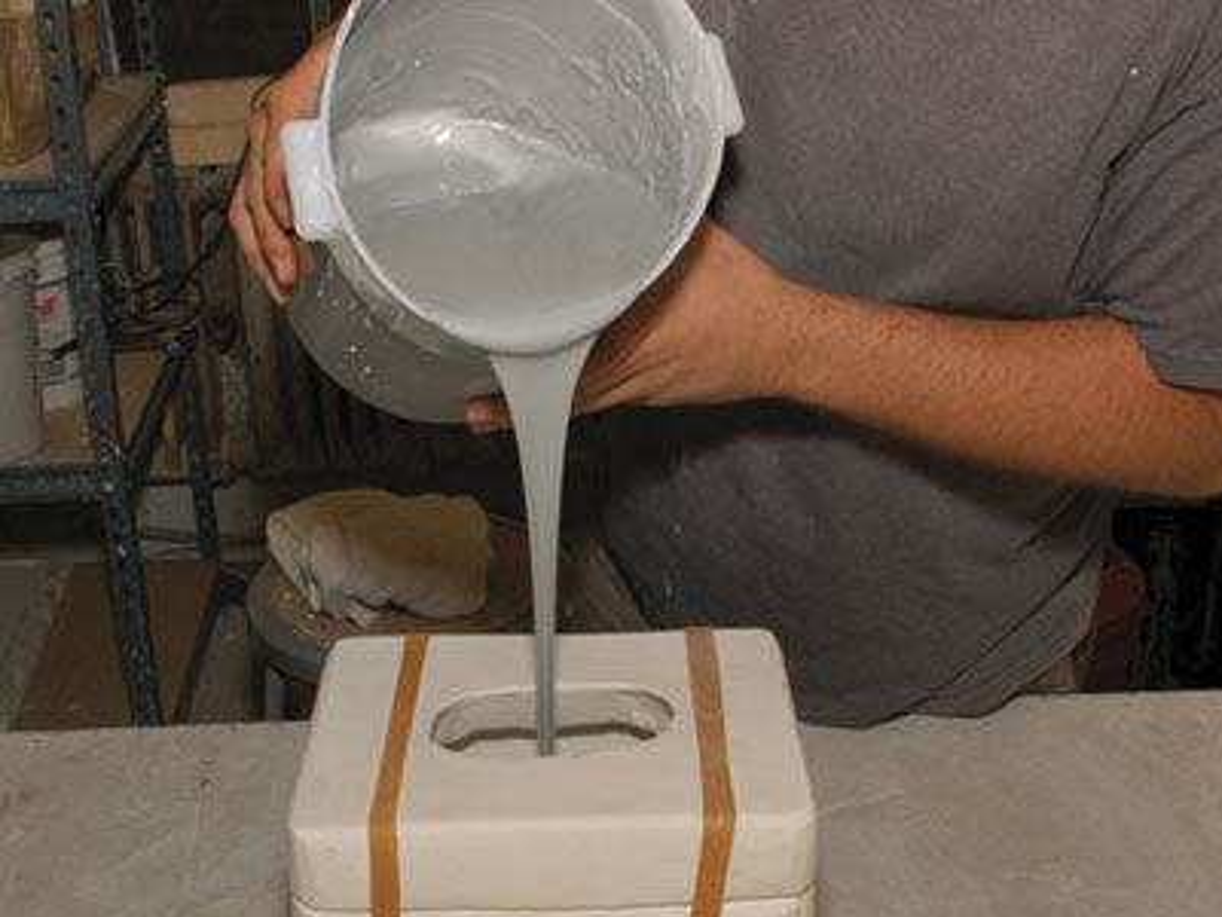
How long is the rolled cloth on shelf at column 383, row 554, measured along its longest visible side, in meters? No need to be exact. 0.19 m
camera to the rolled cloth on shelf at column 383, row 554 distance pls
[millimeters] 2351 mm
